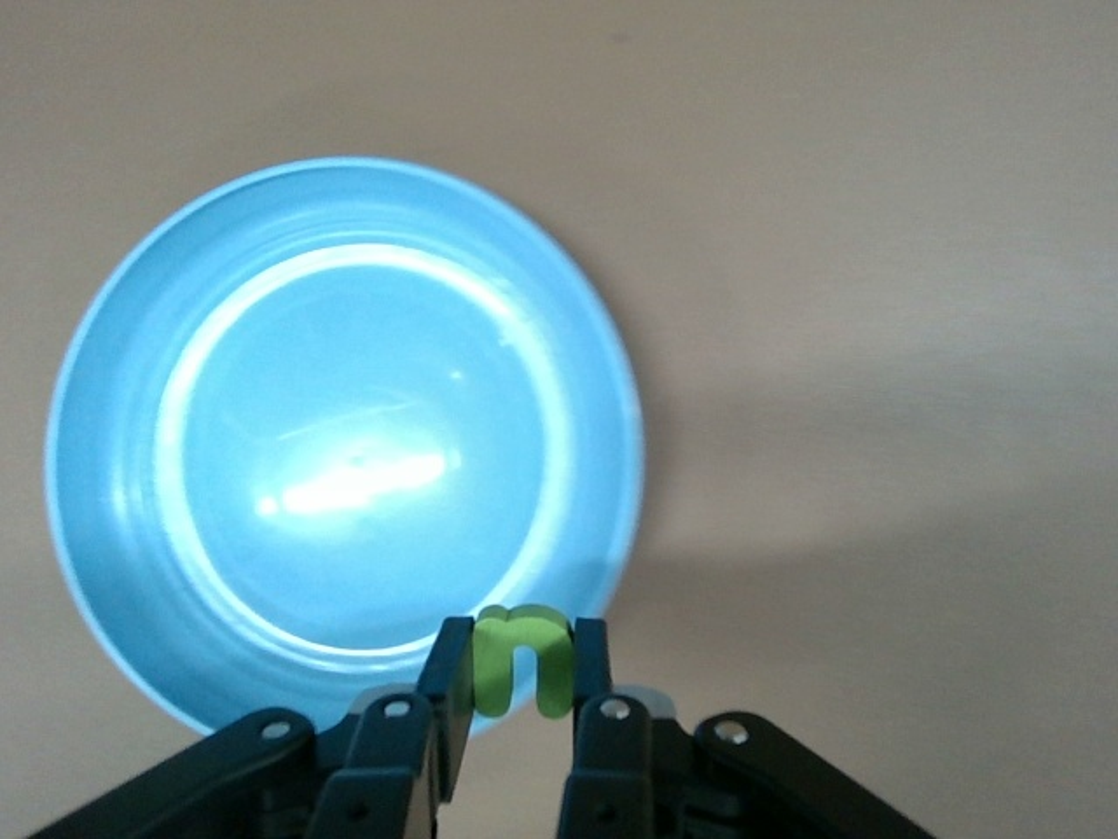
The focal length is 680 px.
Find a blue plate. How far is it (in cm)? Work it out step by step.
Position in the image: (346, 415)
Endpoints: (57, 546), (607, 318)
Size in the image = √((607 − 57)² + (546 − 318)²) = 595 px
True size ≈ 19.8 cm
Depth = focal length × true size / size in the image = 680 × 19.8 / 595 = 22.6 cm
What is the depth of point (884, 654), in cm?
23.2
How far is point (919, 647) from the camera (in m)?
0.232
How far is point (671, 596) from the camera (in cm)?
23.7
